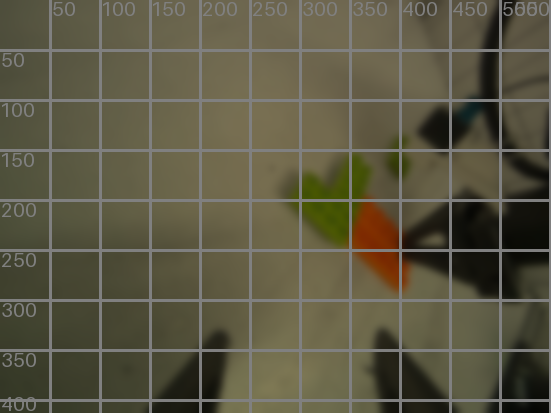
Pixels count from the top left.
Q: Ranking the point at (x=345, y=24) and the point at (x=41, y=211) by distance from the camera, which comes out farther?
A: The point at (x=345, y=24).
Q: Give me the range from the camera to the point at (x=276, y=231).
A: Roughly 18.5 cm.
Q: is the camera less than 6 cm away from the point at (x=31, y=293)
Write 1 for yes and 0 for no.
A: 0
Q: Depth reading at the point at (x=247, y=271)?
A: Roughly 16.4 cm.
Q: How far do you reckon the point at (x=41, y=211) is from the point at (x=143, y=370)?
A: Roughly 8.9 cm.
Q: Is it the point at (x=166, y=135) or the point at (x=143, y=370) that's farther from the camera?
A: The point at (x=166, y=135).
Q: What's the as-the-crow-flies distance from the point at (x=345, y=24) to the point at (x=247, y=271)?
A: Roughly 37.5 cm.
